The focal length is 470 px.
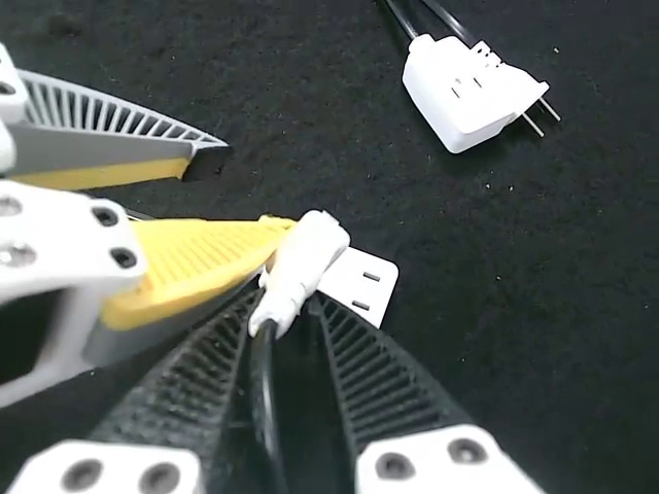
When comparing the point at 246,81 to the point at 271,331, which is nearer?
the point at 271,331

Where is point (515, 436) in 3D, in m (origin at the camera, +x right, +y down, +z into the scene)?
(0.071, 0.073, 0.174)

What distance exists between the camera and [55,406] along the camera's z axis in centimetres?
17.6

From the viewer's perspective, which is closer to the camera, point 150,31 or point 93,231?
point 93,231

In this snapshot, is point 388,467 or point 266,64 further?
point 266,64

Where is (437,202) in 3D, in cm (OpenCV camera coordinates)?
(4.9, -1.6, 20.2)

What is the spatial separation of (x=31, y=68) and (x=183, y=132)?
0.144m

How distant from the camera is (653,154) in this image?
0.688ft

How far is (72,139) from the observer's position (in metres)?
0.106

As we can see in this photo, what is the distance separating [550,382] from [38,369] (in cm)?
17.0

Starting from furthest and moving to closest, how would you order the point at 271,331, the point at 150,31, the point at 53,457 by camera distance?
1. the point at 150,31
2. the point at 271,331
3. the point at 53,457

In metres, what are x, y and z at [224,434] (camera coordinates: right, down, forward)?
(-0.018, 0.035, 0.084)

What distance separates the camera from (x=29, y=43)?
22.6cm

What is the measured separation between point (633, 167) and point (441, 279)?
0.337ft

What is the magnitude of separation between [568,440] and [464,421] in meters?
0.118

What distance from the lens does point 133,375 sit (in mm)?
180

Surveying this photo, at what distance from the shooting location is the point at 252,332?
0.357 ft

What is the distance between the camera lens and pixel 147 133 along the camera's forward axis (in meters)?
0.123

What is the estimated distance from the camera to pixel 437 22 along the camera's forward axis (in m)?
0.232

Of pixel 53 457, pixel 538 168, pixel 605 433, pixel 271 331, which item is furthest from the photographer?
pixel 538 168

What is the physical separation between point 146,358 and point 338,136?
0.404 ft

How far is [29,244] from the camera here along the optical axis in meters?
0.074

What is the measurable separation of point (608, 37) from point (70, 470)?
0.901 ft
